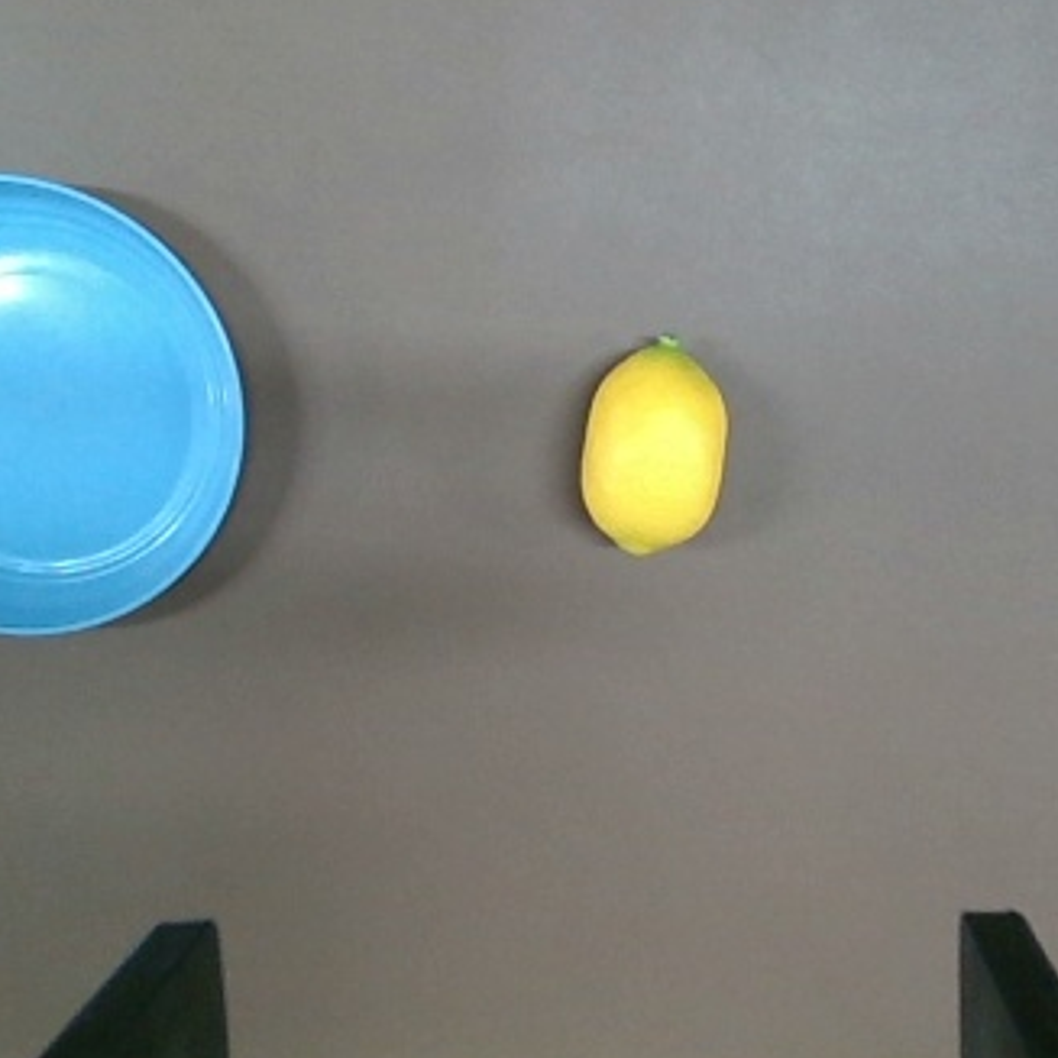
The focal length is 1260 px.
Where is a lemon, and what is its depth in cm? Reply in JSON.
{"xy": [655, 444], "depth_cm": 50.6}
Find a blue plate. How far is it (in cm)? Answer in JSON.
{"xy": [8, 406], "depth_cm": 54.9}
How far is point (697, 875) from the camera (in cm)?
60.7
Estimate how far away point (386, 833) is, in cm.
59.8
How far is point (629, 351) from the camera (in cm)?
56.1
